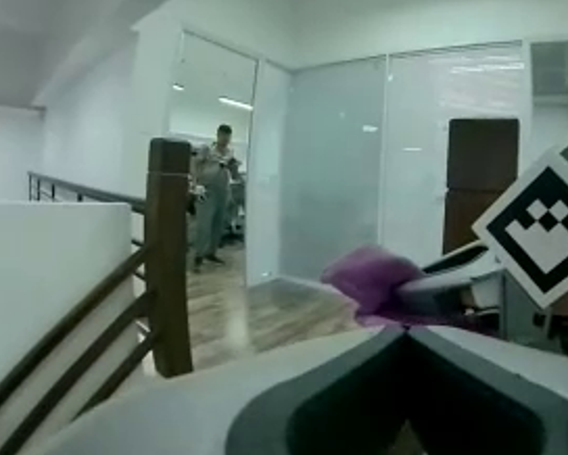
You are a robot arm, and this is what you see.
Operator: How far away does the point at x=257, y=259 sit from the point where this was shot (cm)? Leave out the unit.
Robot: 348
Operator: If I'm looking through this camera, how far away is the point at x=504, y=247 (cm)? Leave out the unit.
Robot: 15
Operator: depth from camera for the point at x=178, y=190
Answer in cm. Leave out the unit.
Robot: 152
